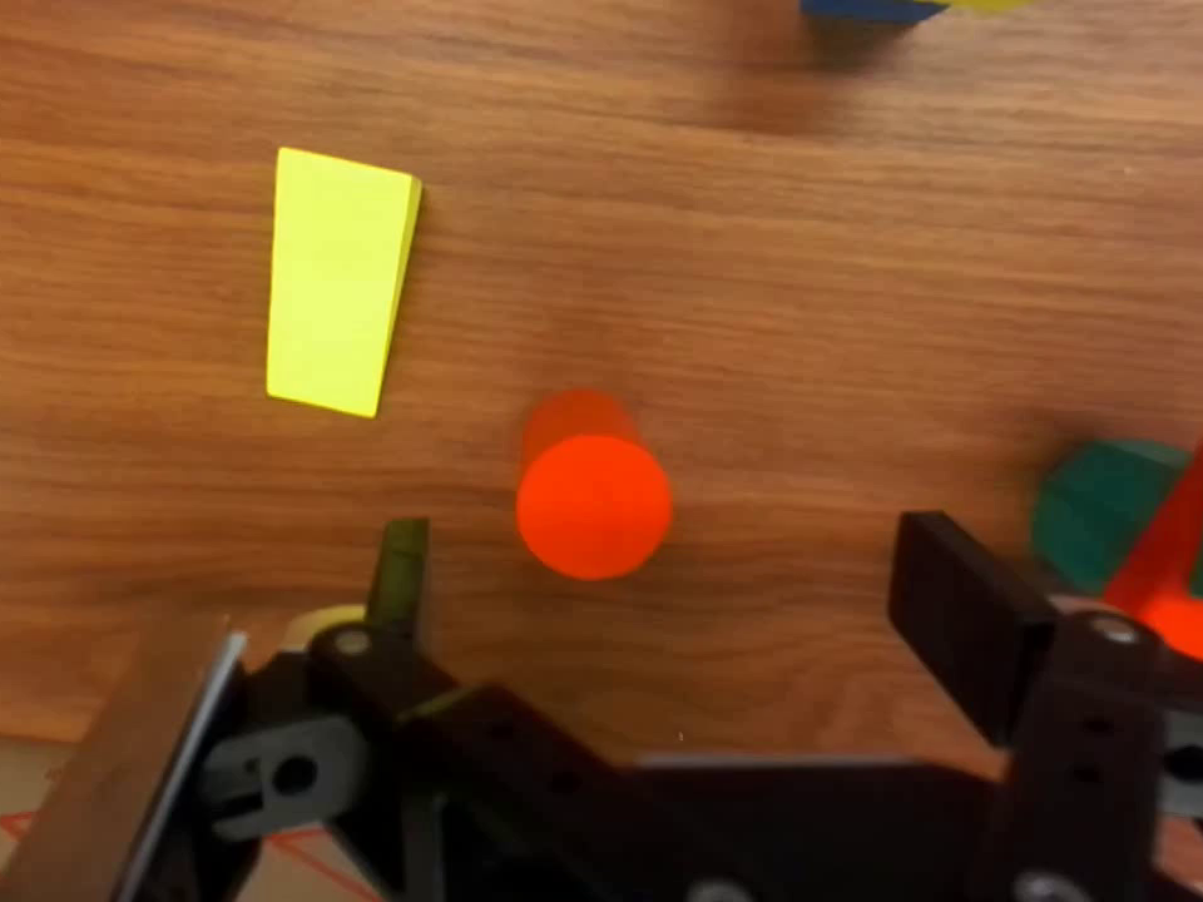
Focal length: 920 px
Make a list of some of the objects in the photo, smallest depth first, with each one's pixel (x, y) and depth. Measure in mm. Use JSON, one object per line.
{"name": "yellow wooden block", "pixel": [343, 229], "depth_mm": 213}
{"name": "green cylinder", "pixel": [1092, 510], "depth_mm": 220}

